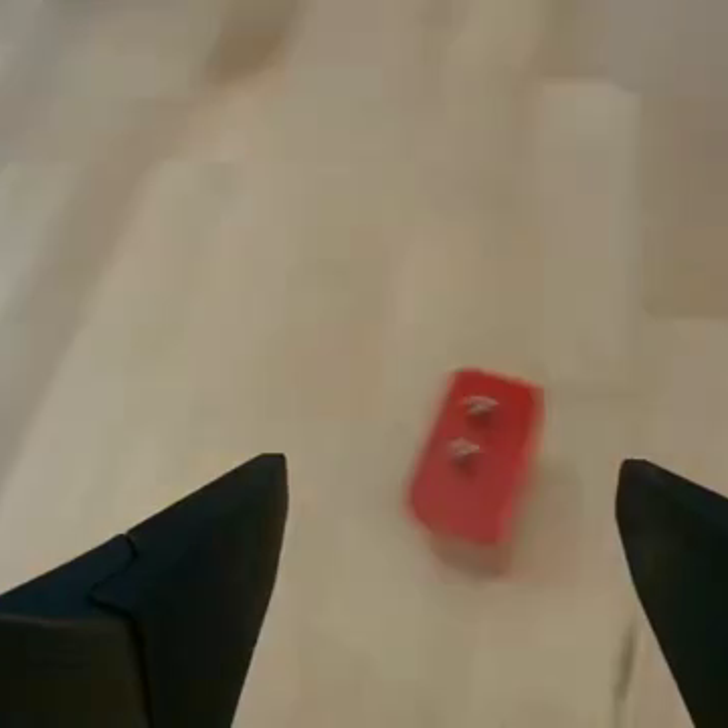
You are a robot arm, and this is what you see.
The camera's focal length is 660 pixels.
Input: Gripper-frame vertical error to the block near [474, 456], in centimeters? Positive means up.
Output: -3
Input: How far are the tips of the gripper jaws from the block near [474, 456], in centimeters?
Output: 7
